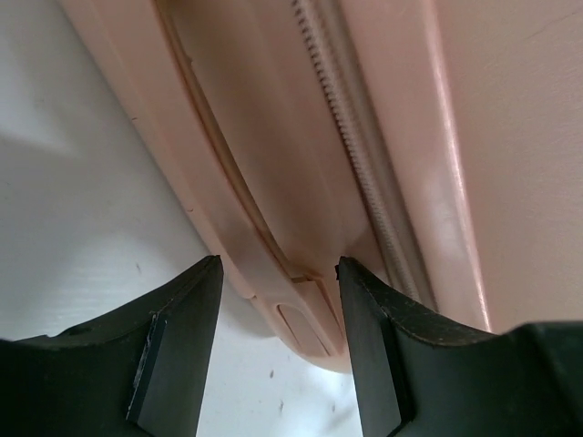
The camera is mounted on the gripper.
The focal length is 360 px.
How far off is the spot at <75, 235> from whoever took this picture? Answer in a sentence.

The spot at <75, 235> appears at a camera distance of 5.8 inches.

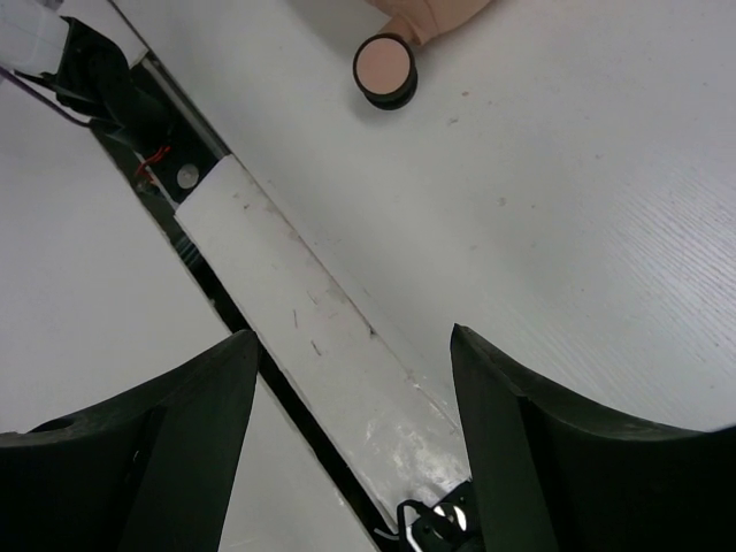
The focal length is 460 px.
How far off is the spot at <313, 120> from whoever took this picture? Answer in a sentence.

The spot at <313, 120> appears at a camera distance of 18.2 inches.

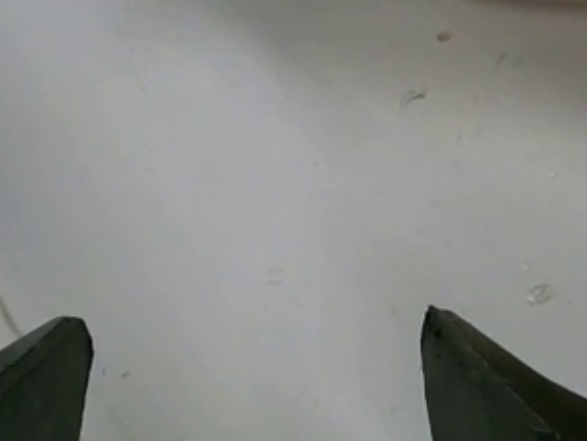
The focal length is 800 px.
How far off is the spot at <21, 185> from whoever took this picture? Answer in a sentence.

The spot at <21, 185> appears at a camera distance of 13.6 inches.

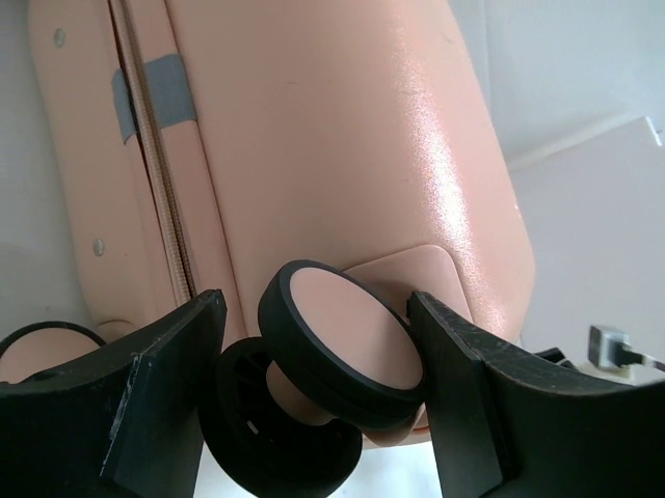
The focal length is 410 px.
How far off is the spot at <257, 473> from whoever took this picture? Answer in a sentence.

The spot at <257, 473> appears at a camera distance of 3.8 inches.

